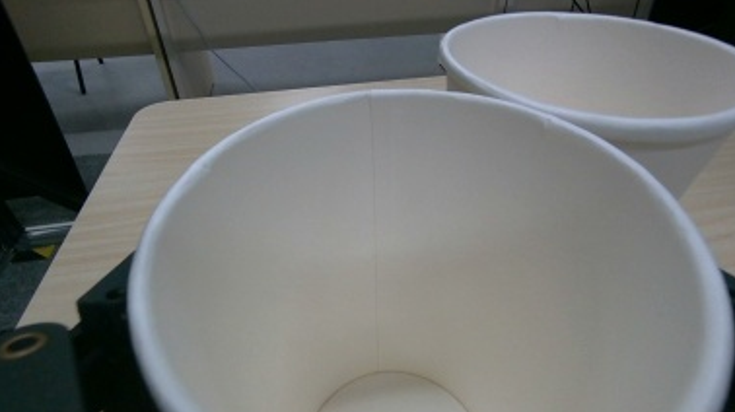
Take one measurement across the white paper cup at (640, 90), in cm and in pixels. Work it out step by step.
Actual span: about 8.3 cm
Opposite edges: (487, 18), (729, 133)
Apparent span = sqrt((729 - 487)^2 + (133 - 18)^2) = 268 px
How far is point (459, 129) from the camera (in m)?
0.10
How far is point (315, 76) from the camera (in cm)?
184.2
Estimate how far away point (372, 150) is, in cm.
10.3
